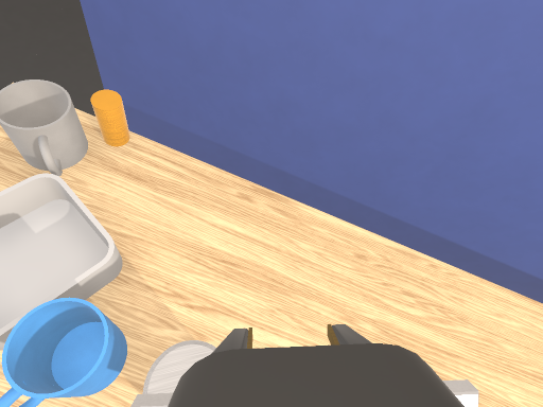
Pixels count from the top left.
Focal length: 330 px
distance camera to the bin at (49, 248): 40 cm
distance to the spot at (395, 180) minus distance to the spot at (194, 197): 21 cm
depth of the spot at (228, 220): 48 cm
more distant: the cylinder at (110, 117) or the mug at (62, 352): The cylinder
sensor-to-spot at (233, 188) distance: 51 cm
the spot at (58, 193) distance from viewpoint: 42 cm
